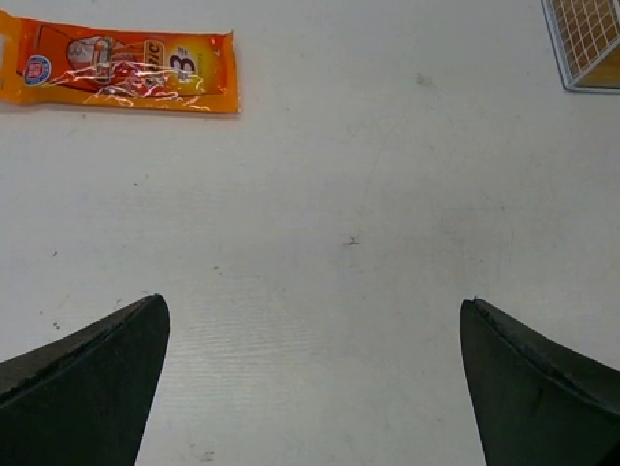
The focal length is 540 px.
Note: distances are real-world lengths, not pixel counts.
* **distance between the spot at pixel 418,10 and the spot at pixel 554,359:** 0.480 m.
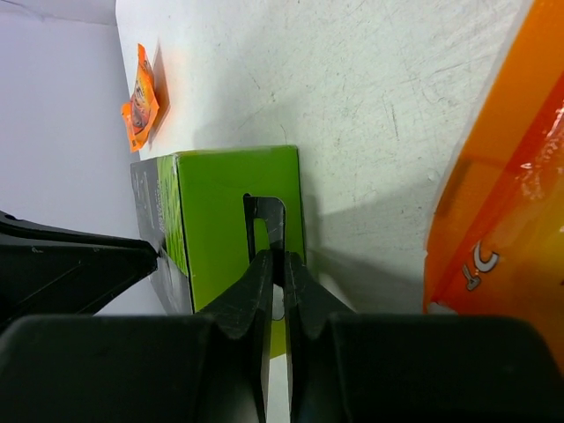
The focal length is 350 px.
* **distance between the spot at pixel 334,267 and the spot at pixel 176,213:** 0.069 m.
